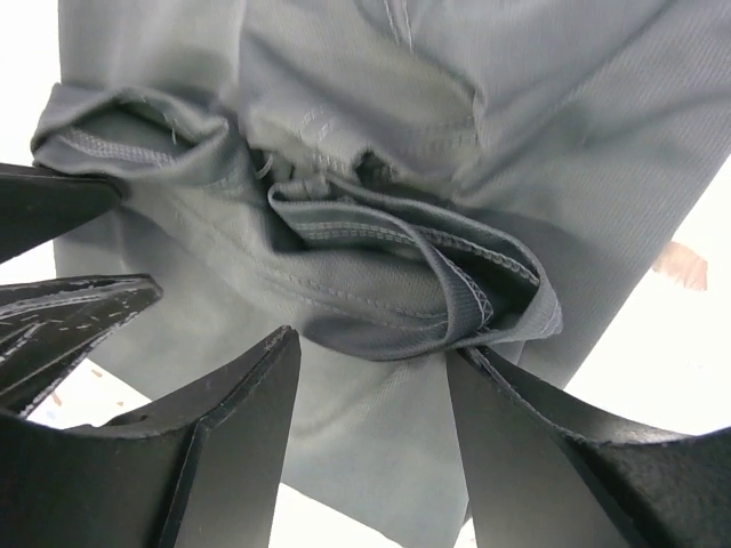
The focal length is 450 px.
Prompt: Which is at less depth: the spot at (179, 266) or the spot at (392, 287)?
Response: The spot at (392, 287), it seems.

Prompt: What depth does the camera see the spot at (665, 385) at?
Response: 0.154 metres, roughly.

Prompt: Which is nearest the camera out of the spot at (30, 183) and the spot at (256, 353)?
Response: The spot at (256, 353) is the nearer one.

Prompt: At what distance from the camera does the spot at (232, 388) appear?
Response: I'd say 0.091 metres.

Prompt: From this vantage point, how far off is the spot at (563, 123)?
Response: Approximately 0.116 metres.

